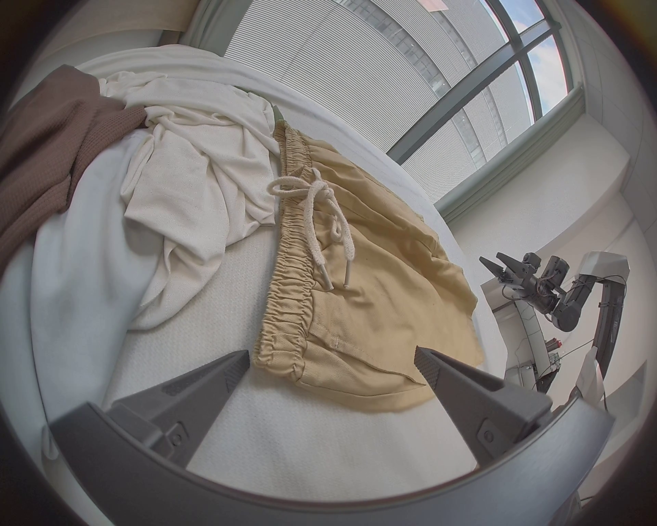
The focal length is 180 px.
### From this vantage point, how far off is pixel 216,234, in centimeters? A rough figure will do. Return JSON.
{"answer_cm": 9}

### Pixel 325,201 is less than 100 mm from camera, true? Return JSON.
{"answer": false}

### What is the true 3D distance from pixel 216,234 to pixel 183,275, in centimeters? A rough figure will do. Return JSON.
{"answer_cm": 3}

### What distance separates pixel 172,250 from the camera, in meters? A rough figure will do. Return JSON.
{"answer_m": 0.07}

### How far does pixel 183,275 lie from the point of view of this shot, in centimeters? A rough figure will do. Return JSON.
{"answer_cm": 8}

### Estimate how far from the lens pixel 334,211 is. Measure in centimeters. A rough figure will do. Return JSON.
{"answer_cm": 16}

